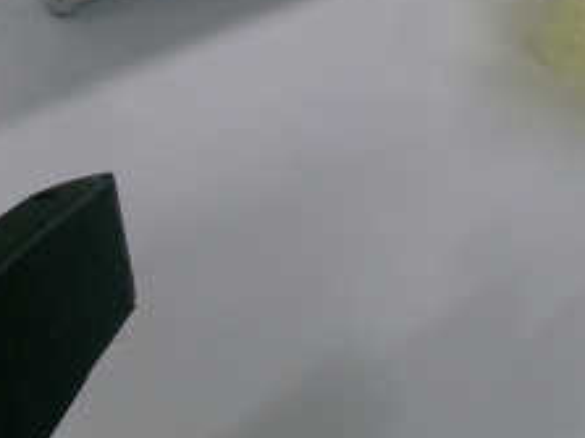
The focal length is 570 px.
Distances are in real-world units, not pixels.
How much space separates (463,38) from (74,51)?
0.152m

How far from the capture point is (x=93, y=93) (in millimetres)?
212

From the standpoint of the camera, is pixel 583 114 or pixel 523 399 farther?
pixel 583 114

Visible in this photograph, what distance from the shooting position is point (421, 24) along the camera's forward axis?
0.229m

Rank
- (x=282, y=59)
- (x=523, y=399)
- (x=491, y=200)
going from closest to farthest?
(x=523, y=399) → (x=491, y=200) → (x=282, y=59)

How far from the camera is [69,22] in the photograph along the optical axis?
0.238 m

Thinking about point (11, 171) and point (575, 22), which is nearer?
point (11, 171)

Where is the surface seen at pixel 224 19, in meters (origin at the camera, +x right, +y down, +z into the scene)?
(-0.027, -0.081, 0.235)

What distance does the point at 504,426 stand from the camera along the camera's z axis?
135 mm

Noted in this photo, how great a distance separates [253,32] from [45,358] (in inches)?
7.07

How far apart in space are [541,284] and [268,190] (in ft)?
0.286

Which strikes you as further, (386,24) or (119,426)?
(386,24)

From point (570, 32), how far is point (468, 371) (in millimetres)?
156

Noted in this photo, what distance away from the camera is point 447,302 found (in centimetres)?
15.6

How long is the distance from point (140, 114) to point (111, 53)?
0.037 meters

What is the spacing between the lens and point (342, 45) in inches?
8.77

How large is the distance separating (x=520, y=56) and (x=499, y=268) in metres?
0.100

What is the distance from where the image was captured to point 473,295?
157 millimetres

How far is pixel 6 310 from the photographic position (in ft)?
0.228

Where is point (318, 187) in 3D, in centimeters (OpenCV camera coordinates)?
(0.9, -1.0, 18.2)

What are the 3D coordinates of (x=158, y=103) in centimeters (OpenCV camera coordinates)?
(-4.7, -4.1, 20.7)

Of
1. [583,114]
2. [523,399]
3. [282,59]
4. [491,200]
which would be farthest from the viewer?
[282,59]

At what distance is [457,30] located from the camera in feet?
0.743
